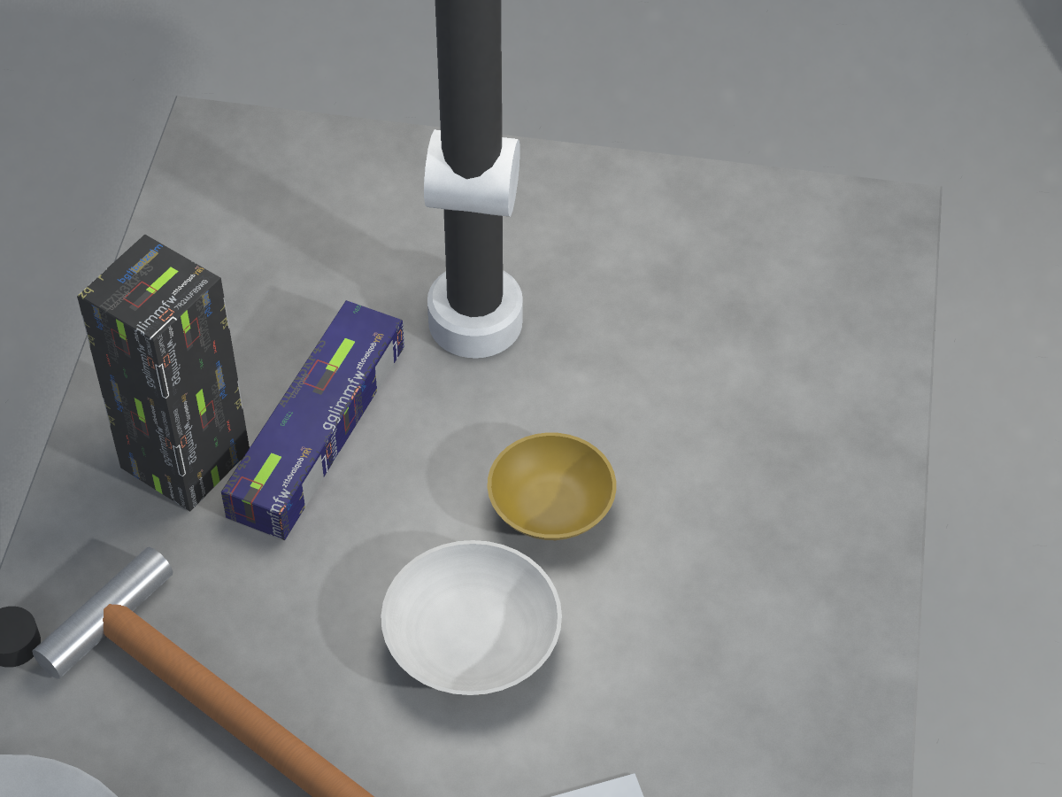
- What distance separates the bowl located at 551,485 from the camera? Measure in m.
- 1.54 m
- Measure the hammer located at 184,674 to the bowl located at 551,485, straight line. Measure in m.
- 0.31 m
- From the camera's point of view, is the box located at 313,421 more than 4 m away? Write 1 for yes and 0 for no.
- 0
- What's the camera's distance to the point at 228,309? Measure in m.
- 1.65 m
